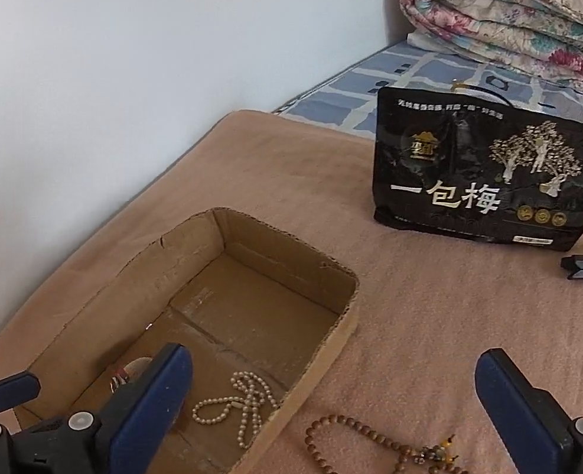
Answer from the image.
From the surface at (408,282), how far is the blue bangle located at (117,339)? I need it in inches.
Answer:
This photo doesn't show any blue bangle.
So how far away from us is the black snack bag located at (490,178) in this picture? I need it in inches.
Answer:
~12 inches
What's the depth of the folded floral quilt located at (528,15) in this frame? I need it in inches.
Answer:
~26 inches
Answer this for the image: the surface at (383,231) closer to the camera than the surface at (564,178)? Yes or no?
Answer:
No
